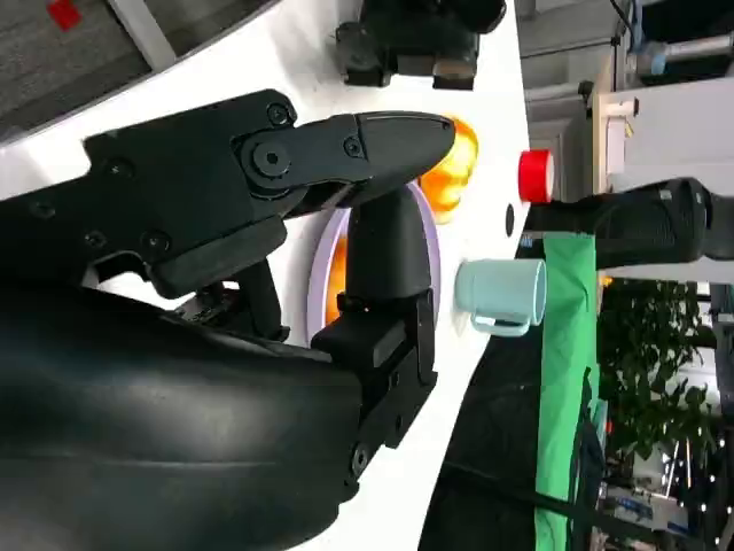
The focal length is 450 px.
Before the grasp: does the mug fit within a 30 cm grip aperture?
Yes

How far off is the mug from whoever took this picture (centimeters)? No need to be exact.
53 cm or so.

